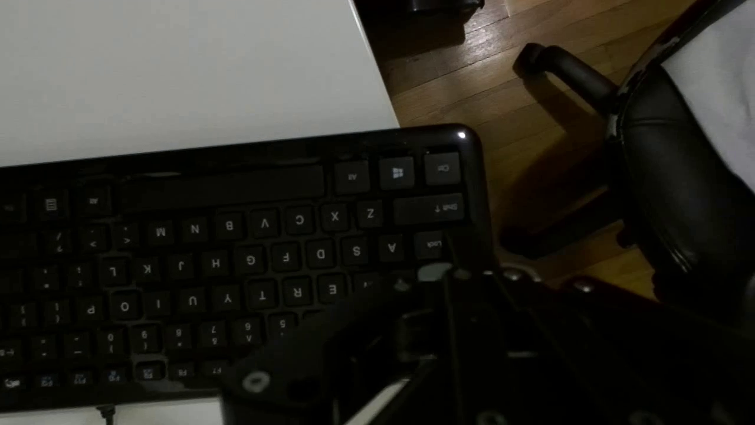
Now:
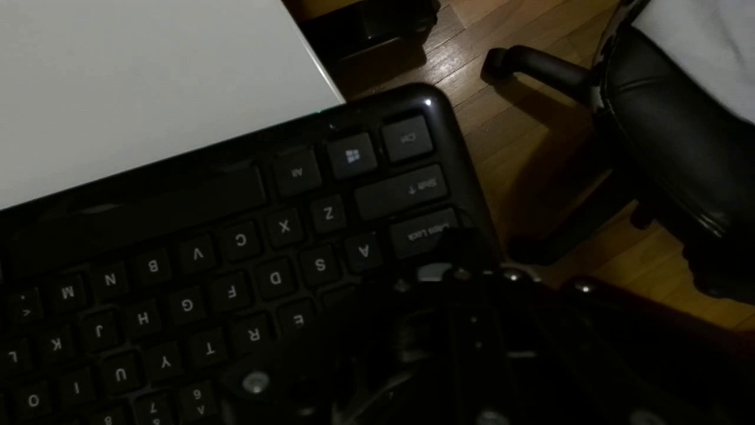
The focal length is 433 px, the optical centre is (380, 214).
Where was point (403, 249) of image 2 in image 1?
[422, 252]
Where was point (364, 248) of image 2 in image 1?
[392, 245]
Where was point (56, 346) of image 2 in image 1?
[147, 270]
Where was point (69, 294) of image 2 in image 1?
[162, 233]
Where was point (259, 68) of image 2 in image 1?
[335, 81]
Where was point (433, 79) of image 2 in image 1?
[467, 61]
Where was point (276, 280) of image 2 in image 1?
[321, 255]
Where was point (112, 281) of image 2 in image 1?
[196, 230]
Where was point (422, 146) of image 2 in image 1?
[452, 177]
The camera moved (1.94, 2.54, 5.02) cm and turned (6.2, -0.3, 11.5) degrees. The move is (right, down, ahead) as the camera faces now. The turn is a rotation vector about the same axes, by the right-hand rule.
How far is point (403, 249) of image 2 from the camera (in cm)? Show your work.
Same point in image 1: (422, 252)
Lens distortion: small
With the camera's turn undone = (422, 252) rotated by (-6.2, 0.3, -11.5) degrees = (436, 290)
Parallax in y = 290 - 249 = 41 px
Pixels from centre = 290 - 214 = 76 px
Depth = (focal length · move down - pixels from centre · move ahead) / parallax = (433 · 2.54 - 76 · 5.02) / 41 = (1099.82 - 381.52) / 41 = 718.3 / 41 = 17.5 cm
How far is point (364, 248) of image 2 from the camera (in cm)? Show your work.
Same point in image 1: (392, 245)
Lens distortion: small
With the camera's turn undone = (392, 245) rotated by (-6.2, 0.3, -11.5) degrees = (405, 289)
Parallax in x = 405 - 364 = 41 px
Pixels from centre = 405 - 380 = 25 px
Depth = (focal length · move right - pixels from centre · move ahead) / parallax = (433 · 1.94 - 25 · 5.02) / 41 = (840.02 - 125.5) / 41 = 714.52 / 41 = 17.4 cm
